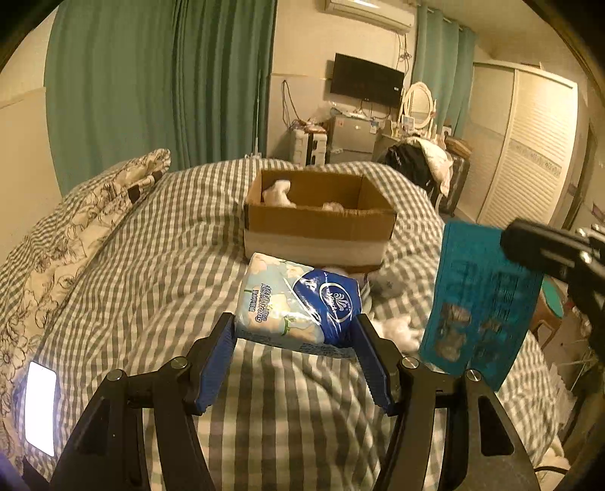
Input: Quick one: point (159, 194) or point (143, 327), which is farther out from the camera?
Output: My answer is point (159, 194).
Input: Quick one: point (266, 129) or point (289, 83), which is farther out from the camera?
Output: My answer is point (266, 129).
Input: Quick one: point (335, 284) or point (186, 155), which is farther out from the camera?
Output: My answer is point (186, 155).
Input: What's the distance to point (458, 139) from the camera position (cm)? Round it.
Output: Depth: 190cm.
